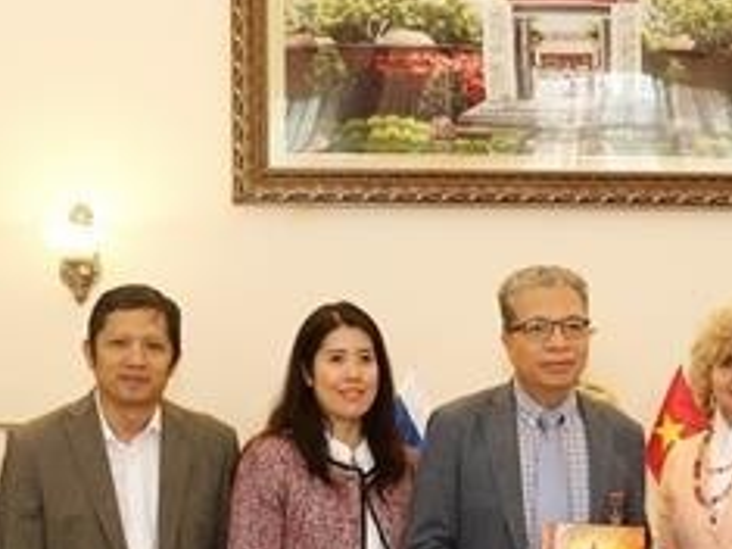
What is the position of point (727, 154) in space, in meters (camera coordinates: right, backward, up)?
(1.13, -5.23, 0.38)

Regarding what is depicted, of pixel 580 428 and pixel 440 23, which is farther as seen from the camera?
pixel 440 23

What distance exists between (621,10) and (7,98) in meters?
1.88

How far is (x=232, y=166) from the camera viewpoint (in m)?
5.20

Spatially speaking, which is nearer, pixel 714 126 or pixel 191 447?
pixel 191 447

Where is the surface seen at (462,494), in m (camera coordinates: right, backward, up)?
(0.21, -3.68, -0.48)

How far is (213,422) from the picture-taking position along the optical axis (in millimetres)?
3930

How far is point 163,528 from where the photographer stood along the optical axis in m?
3.75

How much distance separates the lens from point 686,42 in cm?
524

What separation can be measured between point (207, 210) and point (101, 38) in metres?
0.60

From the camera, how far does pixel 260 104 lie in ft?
17.0

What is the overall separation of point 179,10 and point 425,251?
3.38ft

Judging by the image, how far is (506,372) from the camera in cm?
521

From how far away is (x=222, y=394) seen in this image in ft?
17.0

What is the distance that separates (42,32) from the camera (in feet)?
17.1

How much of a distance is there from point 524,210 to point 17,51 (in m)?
1.59

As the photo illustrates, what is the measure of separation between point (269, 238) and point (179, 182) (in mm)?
318

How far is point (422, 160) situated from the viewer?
17.0ft

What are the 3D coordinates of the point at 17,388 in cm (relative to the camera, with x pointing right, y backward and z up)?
(-103, -514, -34)

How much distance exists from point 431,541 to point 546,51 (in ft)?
6.75
